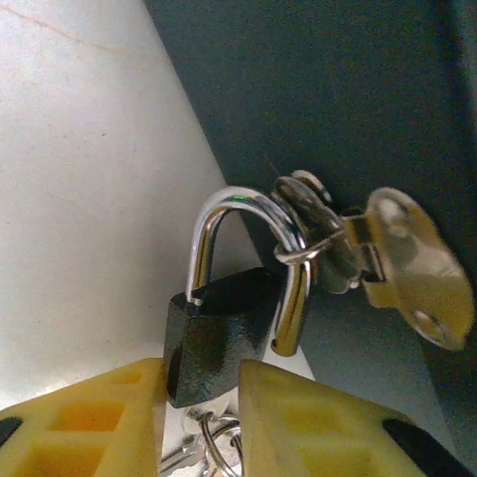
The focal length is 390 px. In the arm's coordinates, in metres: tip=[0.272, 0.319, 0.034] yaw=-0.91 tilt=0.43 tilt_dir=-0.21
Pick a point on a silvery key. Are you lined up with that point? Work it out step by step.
Silvery key: at (179, 459)
Where the gripper would land: (204, 378)
Error right in the picture ≈ -0.001 m
Error up in the picture ≈ -0.040 m
Picture right, in the arm's axes = (cos(yaw), sin(yaw)) = (cos(-0.91), sin(-0.91)) = (0.614, -0.790)
Picture up, in the arm's axes = (-sin(yaw), cos(yaw)) = (0.790, 0.614)
Move = error right × picture right + error up × picture up = -0.001 × (0.614, -0.790) + (-0.040) × (0.790, 0.614) = (-0.032, -0.024) m
New position = tip + move = (0.272, 0.319) + (-0.032, -0.024) = (0.240, 0.295) m
Length of the move = √((-0.032)² + (-0.024)²) = 0.040 m
Lined up (within 0.02 m)? 0.040 ≥ 0.02, so no
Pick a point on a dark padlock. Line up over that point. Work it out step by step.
Dark padlock: at (216, 323)
Where the gripper would land: (204, 378)
Error right in the picture ≈ 0.000 m
Error up in the picture ≈ 0.016 m
Picture right, in the arm's axes = (cos(yaw), sin(yaw)) = (cos(-0.91), sin(-0.91)) = (0.614, -0.790)
Picture up, in the arm's axes = (-sin(yaw), cos(yaw)) = (0.790, 0.614)
Move = error right × picture right + error up × picture up = 0.000 × (0.614, -0.790) + 0.016 × (0.790, 0.614) = (0.013, 0.010) m
New position = tip + move = (0.272, 0.319) + (0.013, 0.010) = (0.285, 0.329) m
Length of the move = √(0.013² + 0.010²) = 0.016 m
Already lined up (within 0.02 m)? 0.016 < 0.02, so yes
